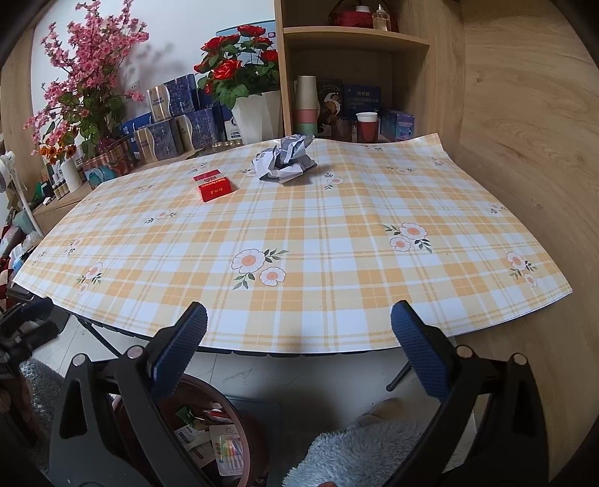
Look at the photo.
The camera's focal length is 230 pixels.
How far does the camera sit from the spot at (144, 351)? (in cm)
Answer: Depth: 6.4 cm.
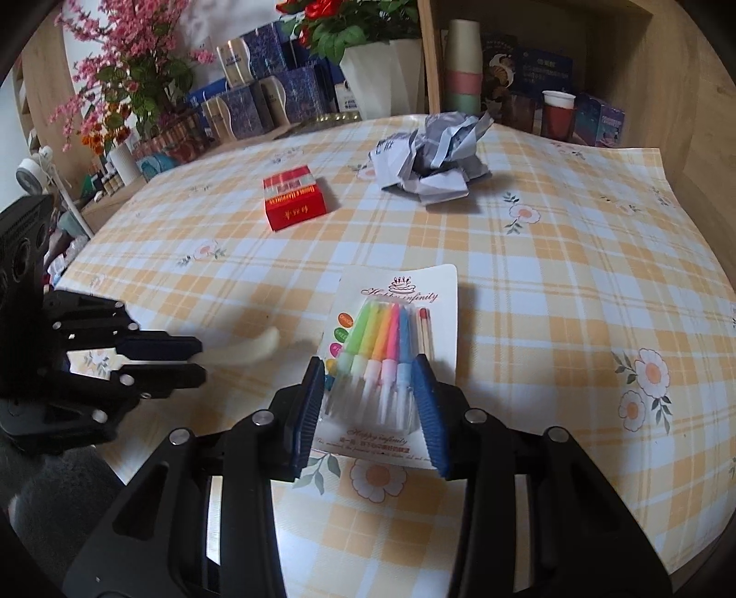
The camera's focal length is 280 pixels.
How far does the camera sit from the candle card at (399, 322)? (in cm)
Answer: Depth: 14.3 cm.
